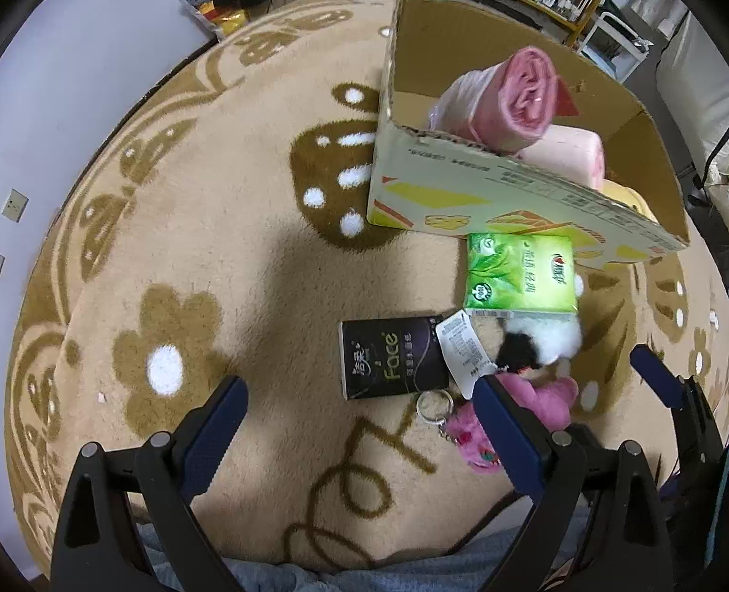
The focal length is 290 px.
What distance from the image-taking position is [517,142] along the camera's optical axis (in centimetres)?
8.0

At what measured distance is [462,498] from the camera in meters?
0.168

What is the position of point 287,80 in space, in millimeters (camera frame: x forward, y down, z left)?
(210, -203, 72)

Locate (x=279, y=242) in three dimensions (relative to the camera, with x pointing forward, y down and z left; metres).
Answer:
(0.188, -0.036, 0.058)

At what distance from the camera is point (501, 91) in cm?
7.0

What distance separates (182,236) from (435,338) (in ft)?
0.624

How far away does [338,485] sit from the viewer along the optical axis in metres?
0.164

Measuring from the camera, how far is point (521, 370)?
0.175 m

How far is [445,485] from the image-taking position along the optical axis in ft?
0.556

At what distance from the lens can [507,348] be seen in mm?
184

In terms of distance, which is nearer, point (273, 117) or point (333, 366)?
point (333, 366)

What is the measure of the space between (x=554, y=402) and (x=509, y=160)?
15.9cm

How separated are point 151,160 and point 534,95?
30.3cm

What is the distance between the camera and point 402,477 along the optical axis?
169mm

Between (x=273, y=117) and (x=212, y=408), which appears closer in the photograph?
(x=212, y=408)

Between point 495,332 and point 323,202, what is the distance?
0.152m

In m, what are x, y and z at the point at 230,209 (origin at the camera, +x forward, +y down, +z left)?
(0.188, -0.063, 0.097)

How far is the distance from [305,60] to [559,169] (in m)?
0.256

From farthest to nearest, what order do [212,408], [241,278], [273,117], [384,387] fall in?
[273,117], [241,278], [384,387], [212,408]

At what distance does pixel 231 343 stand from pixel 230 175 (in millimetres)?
126

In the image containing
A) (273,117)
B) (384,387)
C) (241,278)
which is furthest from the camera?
(273,117)

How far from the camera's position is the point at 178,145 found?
0.190 m

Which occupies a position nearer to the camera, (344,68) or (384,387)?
(384,387)
